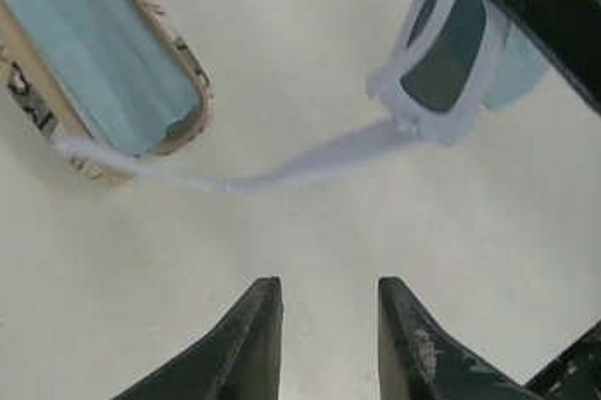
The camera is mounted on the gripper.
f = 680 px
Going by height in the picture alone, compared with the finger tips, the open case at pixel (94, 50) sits higher.
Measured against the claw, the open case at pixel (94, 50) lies left.
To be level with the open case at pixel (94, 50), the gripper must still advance 8.7 inches.
